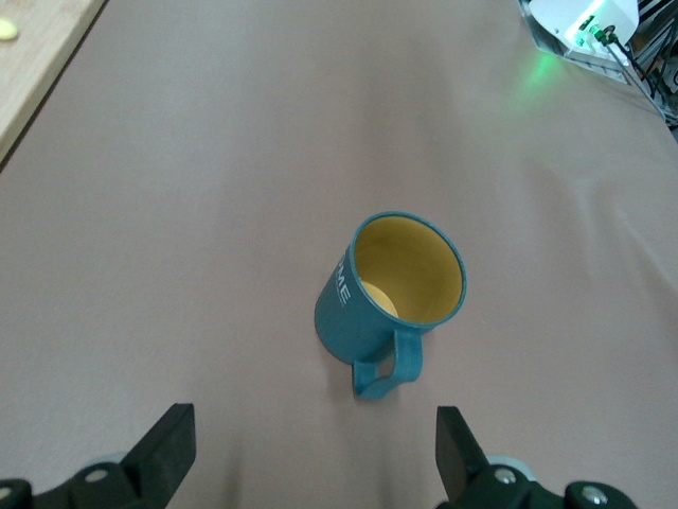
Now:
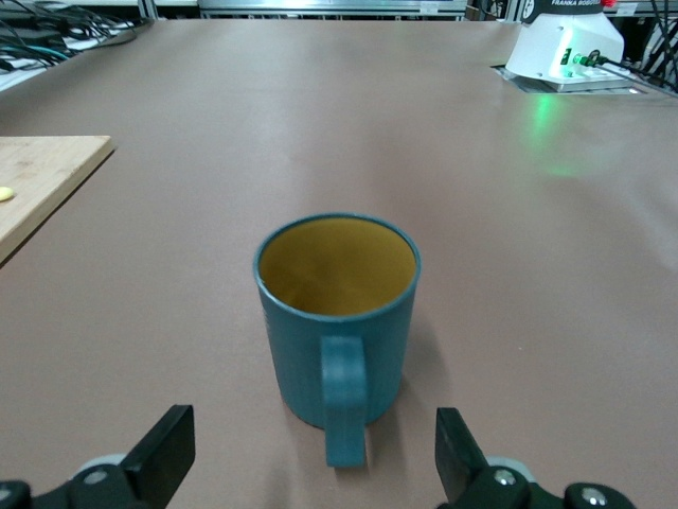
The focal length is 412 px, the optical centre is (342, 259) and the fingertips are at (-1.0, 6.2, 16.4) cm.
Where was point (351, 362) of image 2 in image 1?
[414, 354]
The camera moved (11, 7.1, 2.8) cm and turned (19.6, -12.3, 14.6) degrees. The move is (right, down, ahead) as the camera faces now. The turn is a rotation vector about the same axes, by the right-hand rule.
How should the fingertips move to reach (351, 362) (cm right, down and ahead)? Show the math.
Same point in image 1: (414, 354)
Lens distortion: small
Corrected for the turn = (414, 354) rotated by (-19.6, 12.3, -14.6) degrees = (578, 495)
Parallax in x = 578 - 351 = 227 px
Pixels from centre = 578 - 342 = 236 px
Depth = (focal length * move right - pixels from centre * move ahead) / parallax = (412 * 11 - 236 * 2.8) / 227 = (4532 - 660.8) / 227 = 3871.2 / 227 = 17.1 cm
Right of the camera = (x - centre x) * depth / focal length = (351 - 342) * 17.1 / 412 = 0.4 cm
Down from the camera = (y - centre y) * depth / focal length = (362 - 259) * 17.1 / 412 = 4.3 cm
Offset = (right, down, depth) - fingertips = (0.4, 4.3, 17.1) - (-1.0, 6.2, 16.4) = (1.4, -1.9, 0.7) cm
Between the fingers? no
